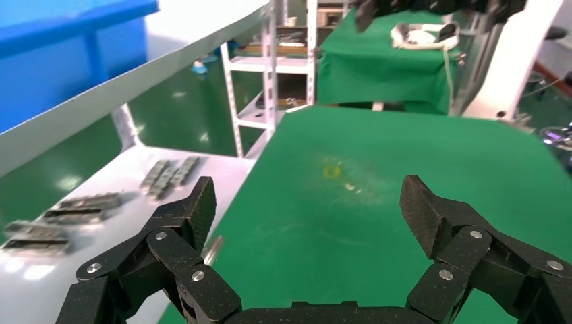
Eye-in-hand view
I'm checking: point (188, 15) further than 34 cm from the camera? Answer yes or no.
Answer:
yes
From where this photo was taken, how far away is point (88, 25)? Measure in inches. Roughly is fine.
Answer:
Roughly 9 in.
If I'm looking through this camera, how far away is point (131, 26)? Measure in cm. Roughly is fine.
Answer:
I'd estimate 27 cm.
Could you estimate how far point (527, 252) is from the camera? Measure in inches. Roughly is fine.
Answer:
4 in, roughly.
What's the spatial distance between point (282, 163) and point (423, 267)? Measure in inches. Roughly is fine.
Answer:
12 in
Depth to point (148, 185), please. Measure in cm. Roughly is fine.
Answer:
Roughly 70 cm from the viewpoint.
